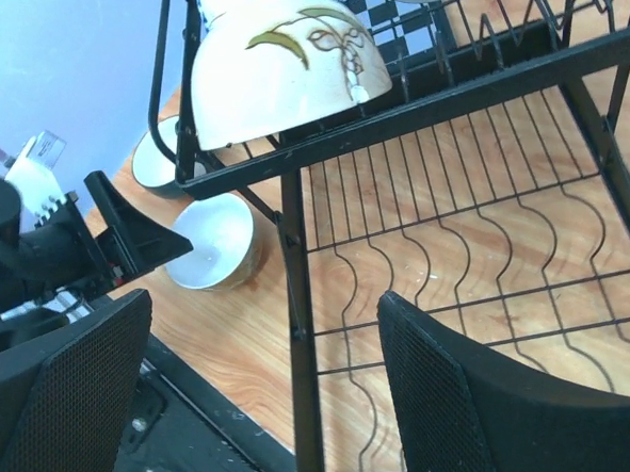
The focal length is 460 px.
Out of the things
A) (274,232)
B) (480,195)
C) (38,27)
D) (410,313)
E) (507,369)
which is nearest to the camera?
(507,369)

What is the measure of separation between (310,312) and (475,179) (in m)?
0.213

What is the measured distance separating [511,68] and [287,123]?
0.357 ft

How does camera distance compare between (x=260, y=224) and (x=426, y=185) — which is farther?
(x=260, y=224)

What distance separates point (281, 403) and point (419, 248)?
205 millimetres

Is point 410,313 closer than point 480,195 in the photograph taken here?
Yes

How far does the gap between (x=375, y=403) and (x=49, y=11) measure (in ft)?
2.159

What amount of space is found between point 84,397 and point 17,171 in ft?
1.219

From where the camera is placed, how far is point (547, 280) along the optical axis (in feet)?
1.334

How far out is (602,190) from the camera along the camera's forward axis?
421 millimetres

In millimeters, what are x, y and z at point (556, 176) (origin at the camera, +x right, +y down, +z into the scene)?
(222, -55, 439)

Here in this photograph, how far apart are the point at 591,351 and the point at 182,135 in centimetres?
34.9

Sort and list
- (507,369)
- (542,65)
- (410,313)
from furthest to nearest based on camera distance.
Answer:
1. (542,65)
2. (410,313)
3. (507,369)

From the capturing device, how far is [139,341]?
0.438 ft

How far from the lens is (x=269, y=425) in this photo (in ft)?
1.458

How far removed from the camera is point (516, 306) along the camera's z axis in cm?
40.8

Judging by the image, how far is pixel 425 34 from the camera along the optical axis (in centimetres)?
55.4

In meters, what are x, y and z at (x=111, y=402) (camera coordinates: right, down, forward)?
(-0.051, 0.042, 0.110)

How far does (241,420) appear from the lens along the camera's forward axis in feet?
1.519

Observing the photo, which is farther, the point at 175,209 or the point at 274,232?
the point at 175,209

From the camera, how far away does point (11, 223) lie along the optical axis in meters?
0.299

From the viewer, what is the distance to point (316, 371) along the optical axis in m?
0.435

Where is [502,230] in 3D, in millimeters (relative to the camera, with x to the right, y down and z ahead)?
(173, -5, 438)
